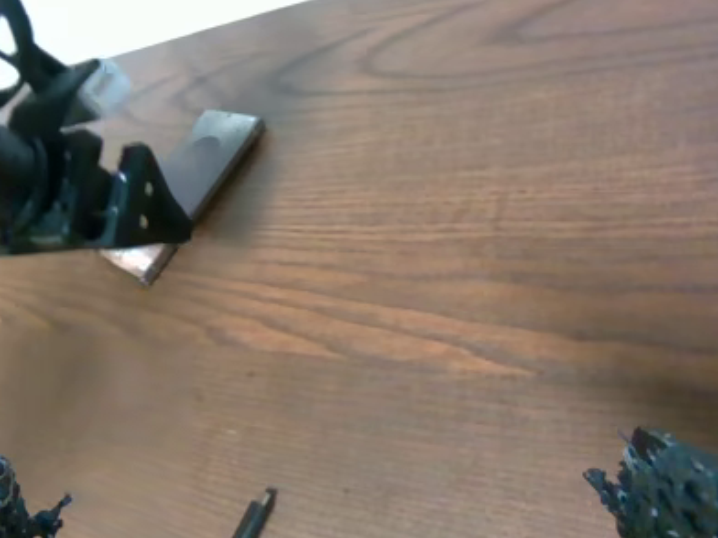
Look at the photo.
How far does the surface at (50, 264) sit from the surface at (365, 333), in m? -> 0.334 m.
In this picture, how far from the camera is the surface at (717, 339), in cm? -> 26.6 cm.
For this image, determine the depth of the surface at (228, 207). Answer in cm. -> 44.9 cm.
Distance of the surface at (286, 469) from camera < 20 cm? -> No.
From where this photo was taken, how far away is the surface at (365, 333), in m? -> 0.339 m.
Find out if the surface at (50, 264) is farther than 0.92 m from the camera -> No.
